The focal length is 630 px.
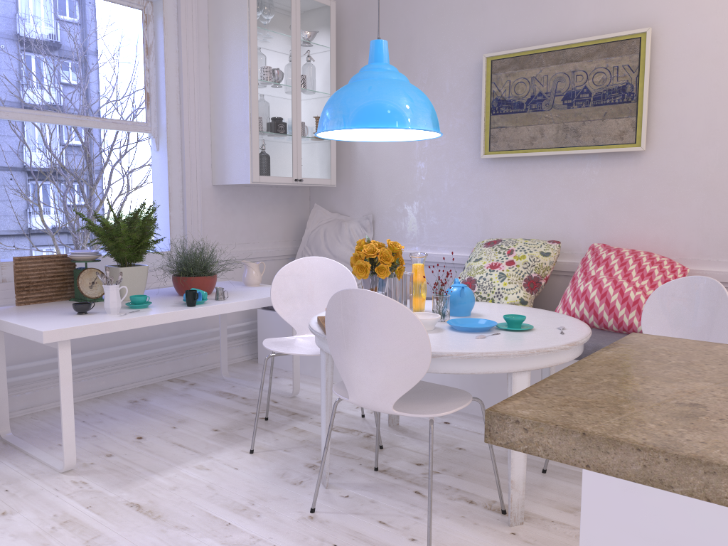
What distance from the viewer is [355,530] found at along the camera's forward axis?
2157 mm

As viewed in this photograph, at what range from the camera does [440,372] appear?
6.87 feet

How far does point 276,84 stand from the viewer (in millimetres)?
4104

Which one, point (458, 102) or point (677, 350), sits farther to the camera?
point (458, 102)

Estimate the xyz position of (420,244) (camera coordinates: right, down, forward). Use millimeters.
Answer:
(391, -194, 4357)

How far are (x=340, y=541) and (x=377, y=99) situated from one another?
5.43ft

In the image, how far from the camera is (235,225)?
442 centimetres

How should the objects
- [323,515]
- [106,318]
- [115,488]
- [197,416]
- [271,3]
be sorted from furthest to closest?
[271,3] > [197,416] > [106,318] > [115,488] > [323,515]

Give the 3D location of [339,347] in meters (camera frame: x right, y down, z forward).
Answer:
(-0.08, 0.25, 2.13)

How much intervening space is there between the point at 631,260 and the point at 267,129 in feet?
7.64

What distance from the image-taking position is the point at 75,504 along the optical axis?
2.34 meters

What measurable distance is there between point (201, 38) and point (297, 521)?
3.15 metres

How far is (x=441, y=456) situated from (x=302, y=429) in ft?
2.40

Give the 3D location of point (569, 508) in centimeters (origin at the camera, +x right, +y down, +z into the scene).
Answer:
(75, 87, 232)

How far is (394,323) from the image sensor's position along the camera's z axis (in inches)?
77.3

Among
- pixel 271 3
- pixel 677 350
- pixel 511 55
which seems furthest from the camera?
pixel 271 3

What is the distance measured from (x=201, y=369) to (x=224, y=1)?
2.38 meters

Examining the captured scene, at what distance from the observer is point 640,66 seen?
3.31 meters

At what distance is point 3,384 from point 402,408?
203cm

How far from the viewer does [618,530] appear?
73cm

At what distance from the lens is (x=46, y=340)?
8.03 feet

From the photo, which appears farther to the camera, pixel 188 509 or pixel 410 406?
pixel 188 509

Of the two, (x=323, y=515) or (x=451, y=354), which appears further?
(x=323, y=515)
